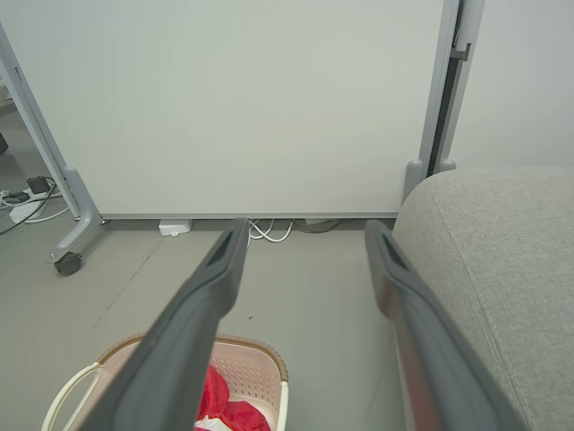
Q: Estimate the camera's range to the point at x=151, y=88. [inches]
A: 27.2 inches
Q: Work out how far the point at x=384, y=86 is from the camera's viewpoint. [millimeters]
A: 621 millimeters
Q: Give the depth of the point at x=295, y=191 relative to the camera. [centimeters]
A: 80.2 centimeters
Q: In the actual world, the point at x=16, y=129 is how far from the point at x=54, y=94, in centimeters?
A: 194.5 centimeters
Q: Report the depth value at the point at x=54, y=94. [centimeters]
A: 72.6 centimeters
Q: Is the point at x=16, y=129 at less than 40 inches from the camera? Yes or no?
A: no
